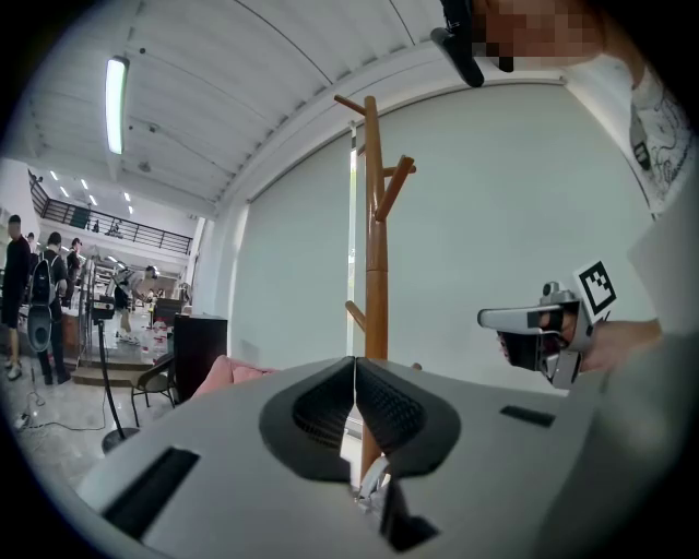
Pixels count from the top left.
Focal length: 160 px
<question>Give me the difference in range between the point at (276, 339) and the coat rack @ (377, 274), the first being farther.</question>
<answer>That's about 0.90 m.</answer>
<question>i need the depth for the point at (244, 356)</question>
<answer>The depth is 1.41 m.</answer>
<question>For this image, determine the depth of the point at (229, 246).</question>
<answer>The camera is 1.86 m from the point at (229, 246).</answer>
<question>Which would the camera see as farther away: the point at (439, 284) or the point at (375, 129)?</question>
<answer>Looks like the point at (439, 284).</answer>
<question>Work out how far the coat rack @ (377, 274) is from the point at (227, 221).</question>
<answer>Just about 2.50 m.</answer>
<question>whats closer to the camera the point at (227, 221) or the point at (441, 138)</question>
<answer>The point at (441, 138), it seems.</answer>
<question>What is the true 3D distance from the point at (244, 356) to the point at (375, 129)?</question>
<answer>1.95 m</answer>
